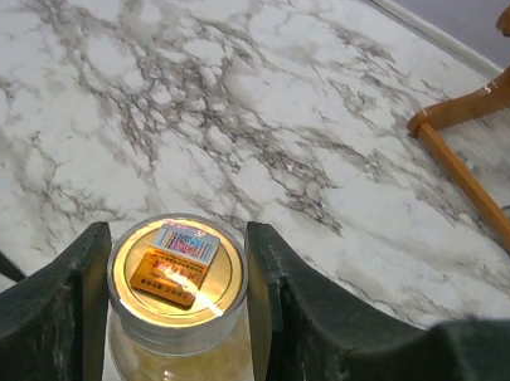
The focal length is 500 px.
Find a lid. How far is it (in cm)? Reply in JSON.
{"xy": [158, 325], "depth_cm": 12.5}
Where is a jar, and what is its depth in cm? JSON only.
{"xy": [183, 357], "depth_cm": 13.6}
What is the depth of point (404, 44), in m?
0.658
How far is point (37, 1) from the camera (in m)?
0.672
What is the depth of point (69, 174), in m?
0.512
